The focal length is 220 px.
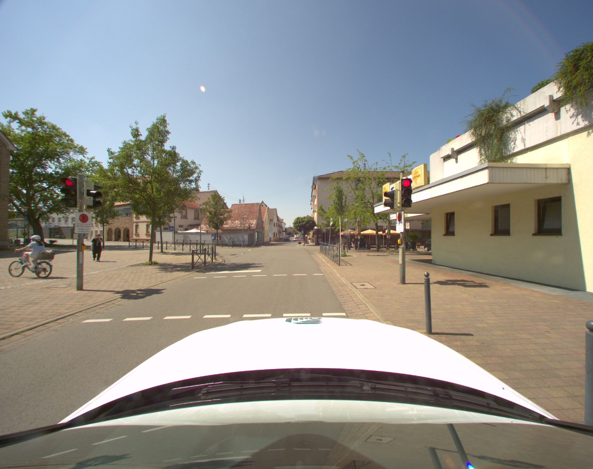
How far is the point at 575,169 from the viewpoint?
5.43 metres

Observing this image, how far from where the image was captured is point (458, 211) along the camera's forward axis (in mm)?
9161

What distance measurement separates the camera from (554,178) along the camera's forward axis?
18.4 feet

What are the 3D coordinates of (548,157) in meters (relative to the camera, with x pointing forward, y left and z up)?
(5.99, -6.70, 2.01)

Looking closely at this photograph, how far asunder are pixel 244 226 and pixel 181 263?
25.8m

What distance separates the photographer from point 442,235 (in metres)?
10.2

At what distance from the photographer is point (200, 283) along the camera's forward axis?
7288 mm

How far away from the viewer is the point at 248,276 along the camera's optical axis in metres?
8.06

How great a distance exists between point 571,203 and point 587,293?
215 centimetres

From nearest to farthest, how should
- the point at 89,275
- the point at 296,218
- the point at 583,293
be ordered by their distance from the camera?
the point at 583,293 < the point at 89,275 < the point at 296,218

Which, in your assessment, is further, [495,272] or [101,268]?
[101,268]

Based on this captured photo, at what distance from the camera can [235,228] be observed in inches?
1518

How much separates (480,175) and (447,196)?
215cm

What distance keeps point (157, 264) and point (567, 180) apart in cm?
1618

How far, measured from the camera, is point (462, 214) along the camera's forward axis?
8.93 metres

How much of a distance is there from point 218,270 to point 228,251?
13.6 m

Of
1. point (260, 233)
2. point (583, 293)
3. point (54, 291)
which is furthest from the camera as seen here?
point (260, 233)

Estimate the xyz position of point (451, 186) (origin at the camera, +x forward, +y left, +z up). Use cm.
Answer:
(672, -456, 140)

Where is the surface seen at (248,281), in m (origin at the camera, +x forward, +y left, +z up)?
(7.35, 1.73, -1.57)

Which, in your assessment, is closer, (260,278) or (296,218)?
(260,278)

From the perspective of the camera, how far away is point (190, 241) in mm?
36229

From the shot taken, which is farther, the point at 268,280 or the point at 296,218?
the point at 296,218

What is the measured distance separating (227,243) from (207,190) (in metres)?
20.8
